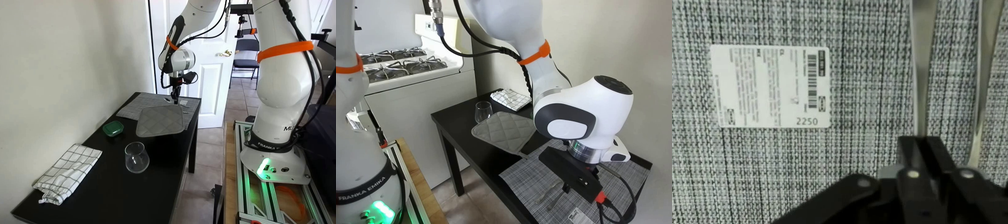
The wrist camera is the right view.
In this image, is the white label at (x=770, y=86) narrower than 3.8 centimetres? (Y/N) N
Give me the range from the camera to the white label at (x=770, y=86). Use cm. 18.6 centimetres
